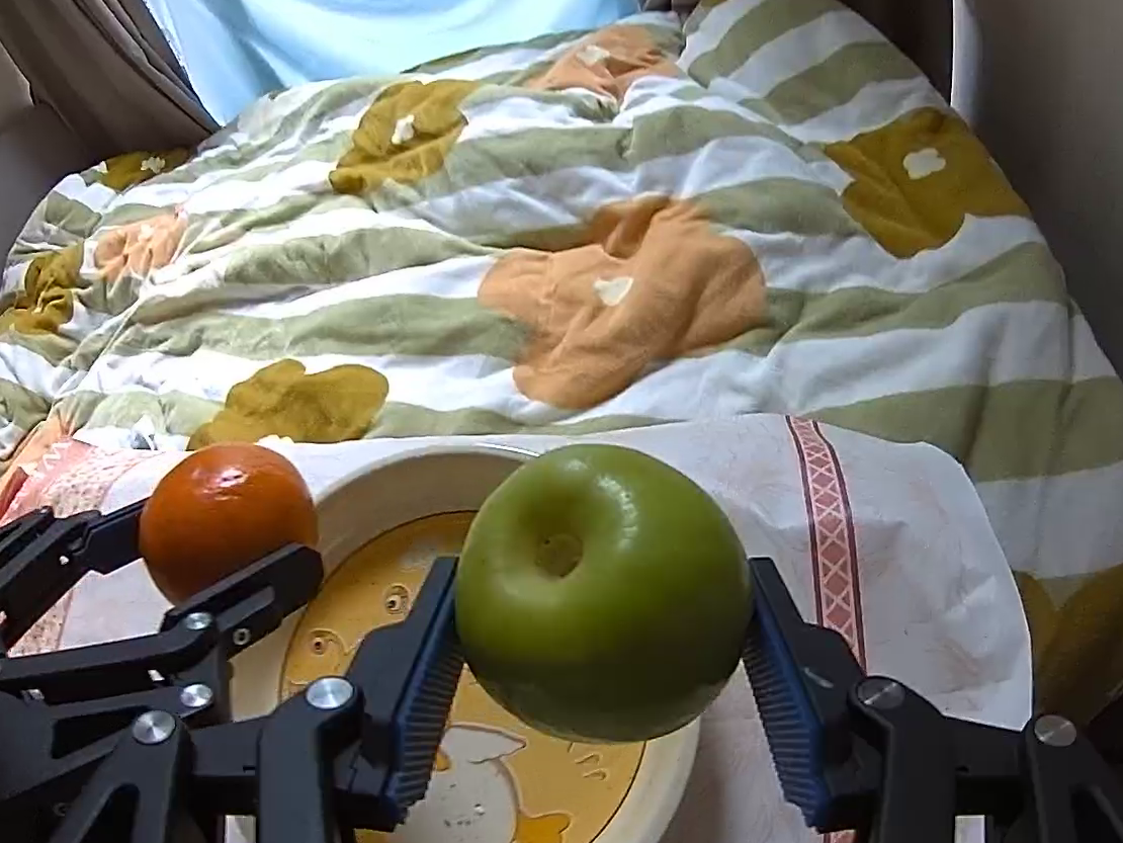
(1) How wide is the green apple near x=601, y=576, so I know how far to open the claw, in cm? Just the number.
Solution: 4.6
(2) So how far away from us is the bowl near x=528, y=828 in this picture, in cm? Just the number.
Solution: 18.4
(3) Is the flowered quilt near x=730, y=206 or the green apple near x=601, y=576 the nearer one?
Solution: green apple
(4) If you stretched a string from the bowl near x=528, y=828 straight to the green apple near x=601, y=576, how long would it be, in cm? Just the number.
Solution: 16.1
